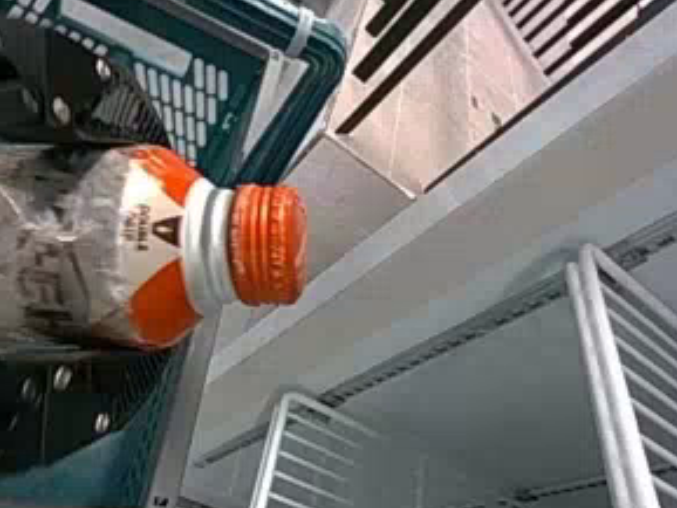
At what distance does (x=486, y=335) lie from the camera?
1.211ft

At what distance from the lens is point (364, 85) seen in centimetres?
135.3

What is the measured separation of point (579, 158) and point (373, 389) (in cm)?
27.4

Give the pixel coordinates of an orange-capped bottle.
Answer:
(40, 244)

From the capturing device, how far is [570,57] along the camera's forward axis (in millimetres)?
3017

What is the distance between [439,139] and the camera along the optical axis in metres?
1.513

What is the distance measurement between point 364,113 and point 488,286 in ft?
3.064

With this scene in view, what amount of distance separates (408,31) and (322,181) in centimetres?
44.1

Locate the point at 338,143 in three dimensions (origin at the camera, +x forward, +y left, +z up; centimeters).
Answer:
(114.9, 0.0, 25.0)

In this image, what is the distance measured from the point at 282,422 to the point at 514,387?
0.196 meters

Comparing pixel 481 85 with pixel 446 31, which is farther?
pixel 481 85

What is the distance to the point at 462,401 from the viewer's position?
0.445 metres

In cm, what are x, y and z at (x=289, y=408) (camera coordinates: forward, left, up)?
(46.4, 4.5, -14.0)

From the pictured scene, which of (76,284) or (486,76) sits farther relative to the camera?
(486,76)

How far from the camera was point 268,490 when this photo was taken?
1.326 ft

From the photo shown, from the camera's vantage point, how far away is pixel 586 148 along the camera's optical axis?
0.250 m

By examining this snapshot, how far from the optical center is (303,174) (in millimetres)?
1214

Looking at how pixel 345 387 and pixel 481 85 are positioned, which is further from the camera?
pixel 481 85
